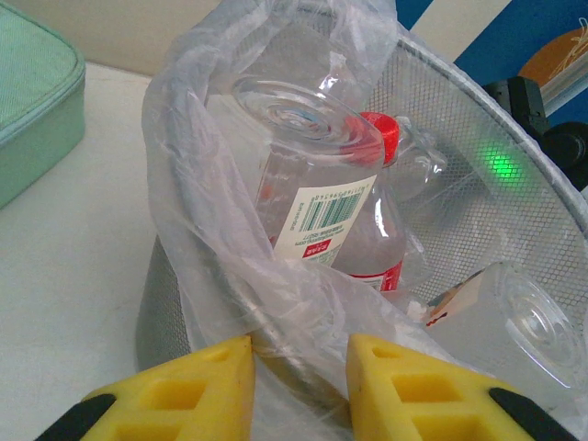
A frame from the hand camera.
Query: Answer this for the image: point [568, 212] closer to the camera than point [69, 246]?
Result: yep
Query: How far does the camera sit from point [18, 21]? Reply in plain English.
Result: 0.341 m from the camera.
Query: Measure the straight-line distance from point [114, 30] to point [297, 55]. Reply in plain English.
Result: Straight line: 0.394 m.
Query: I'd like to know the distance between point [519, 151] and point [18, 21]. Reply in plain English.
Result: My estimate is 0.446 m.
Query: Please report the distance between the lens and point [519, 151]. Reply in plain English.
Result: I'd say 0.231 m.
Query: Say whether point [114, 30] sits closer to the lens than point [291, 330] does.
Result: nope
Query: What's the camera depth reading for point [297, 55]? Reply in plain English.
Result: It's 0.192 m away.
